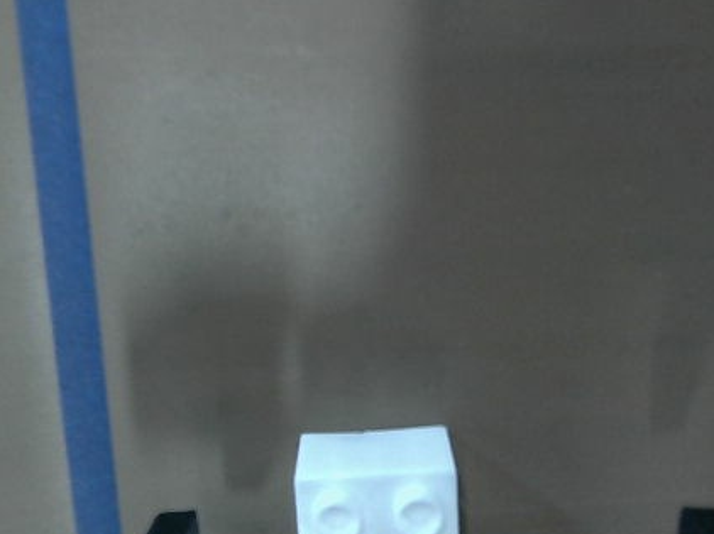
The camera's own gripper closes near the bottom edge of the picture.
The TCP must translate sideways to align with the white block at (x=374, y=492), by 0.5 inches left.
